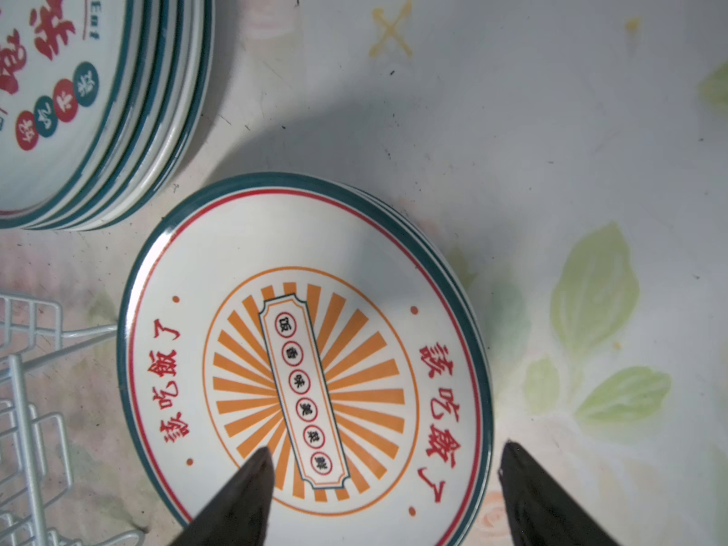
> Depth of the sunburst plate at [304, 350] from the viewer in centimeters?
14.2 centimetres.
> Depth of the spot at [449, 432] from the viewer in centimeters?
11.6 centimetres.
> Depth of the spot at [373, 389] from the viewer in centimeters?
13.1 centimetres.
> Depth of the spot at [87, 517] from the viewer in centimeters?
26.0 centimetres.
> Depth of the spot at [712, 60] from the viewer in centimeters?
10.7 centimetres.
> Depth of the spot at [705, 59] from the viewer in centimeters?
10.8 centimetres.
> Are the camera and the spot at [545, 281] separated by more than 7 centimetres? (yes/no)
Yes.
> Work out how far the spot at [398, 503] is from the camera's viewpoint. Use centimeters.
13.0 centimetres.
